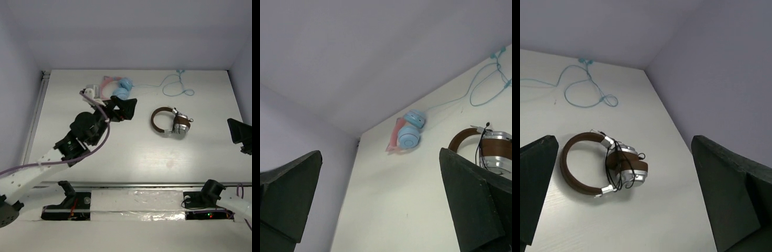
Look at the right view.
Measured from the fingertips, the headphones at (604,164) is 438 millimetres away.
